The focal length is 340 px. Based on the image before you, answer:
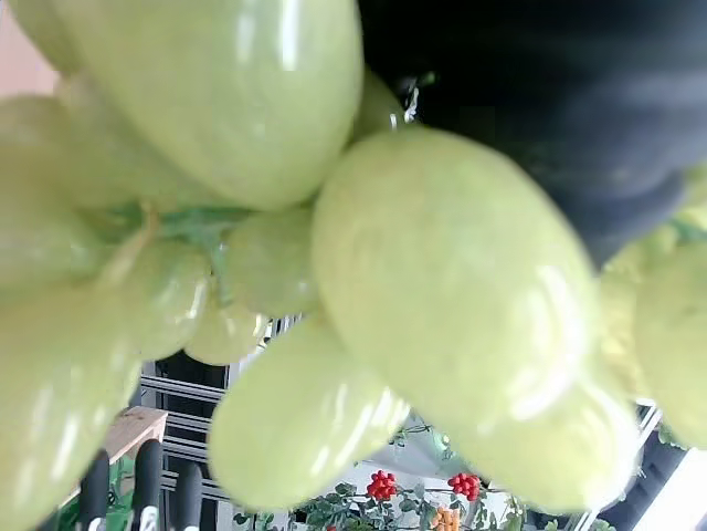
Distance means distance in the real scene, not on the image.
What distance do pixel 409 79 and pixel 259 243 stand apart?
0.04 m

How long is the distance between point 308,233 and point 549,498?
6.1cm

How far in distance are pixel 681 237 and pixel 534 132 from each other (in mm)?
37

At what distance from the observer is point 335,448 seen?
2.39 inches

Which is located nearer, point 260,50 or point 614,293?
point 260,50

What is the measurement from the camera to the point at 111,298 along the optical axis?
0.06 metres

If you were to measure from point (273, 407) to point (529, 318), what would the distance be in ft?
0.15

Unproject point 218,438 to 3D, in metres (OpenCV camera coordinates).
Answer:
(-0.028, 0.030, 0.067)

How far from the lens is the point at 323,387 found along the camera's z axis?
0.06 m

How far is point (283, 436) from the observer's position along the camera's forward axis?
0.06 meters

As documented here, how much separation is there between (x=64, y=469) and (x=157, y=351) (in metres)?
0.02

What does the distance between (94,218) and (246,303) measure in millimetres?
30

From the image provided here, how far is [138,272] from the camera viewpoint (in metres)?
0.06

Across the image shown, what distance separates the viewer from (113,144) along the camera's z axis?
0.05m

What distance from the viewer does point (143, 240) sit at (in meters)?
0.06

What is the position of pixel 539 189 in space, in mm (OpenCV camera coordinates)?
(29, -15, 56)

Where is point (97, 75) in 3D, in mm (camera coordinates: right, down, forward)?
(-37, -30, 49)

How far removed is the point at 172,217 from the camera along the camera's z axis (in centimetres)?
6.4

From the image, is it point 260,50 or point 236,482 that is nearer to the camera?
point 260,50

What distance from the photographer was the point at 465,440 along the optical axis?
0.188 ft
